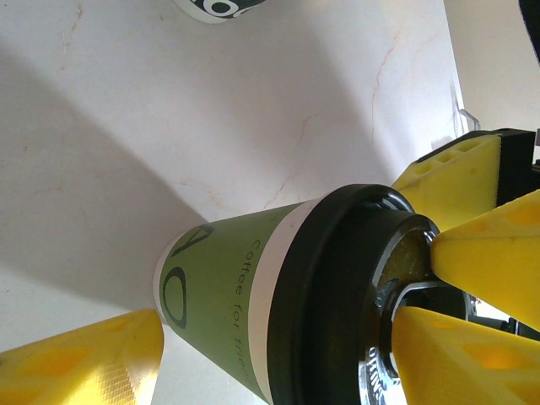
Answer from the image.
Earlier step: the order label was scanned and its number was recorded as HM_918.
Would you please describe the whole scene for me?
A green and white paper cup with a black lid is on a pale surface with thin brownish veins, with yellow gripper fingers close to it. Part of a white object with a black design shows at the top edge. Broad shadows fall across the surface.

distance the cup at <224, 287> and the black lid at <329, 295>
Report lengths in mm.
41 millimeters

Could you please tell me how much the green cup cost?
I'm sorry, but the photo doesn't show what the cup cost.

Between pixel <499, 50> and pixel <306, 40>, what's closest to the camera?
Pixel <306, 40>

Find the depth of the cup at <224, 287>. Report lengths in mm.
112 millimeters

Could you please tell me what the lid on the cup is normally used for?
Covering the drink and preventing spills.

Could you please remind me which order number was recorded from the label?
Order number HM_918.

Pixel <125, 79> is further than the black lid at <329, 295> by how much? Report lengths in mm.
85 millimeters

